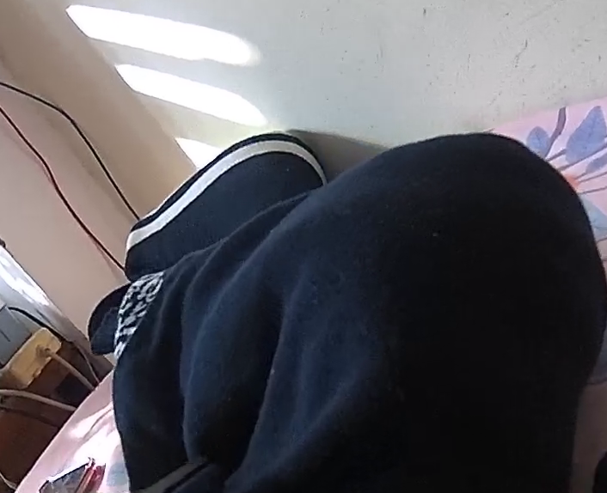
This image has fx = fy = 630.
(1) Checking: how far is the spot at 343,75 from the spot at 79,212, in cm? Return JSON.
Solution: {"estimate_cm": 44.1}
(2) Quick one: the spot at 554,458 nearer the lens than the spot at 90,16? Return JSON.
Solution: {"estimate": true}
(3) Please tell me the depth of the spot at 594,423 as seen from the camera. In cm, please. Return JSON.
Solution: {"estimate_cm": 16.2}
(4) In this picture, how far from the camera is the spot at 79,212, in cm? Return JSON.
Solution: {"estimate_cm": 77.5}
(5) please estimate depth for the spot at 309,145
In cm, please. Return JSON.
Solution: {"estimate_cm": 55.2}
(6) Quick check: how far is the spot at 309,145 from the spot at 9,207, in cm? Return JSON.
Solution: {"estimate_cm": 40.8}
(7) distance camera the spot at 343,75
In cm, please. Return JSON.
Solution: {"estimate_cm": 47.7}
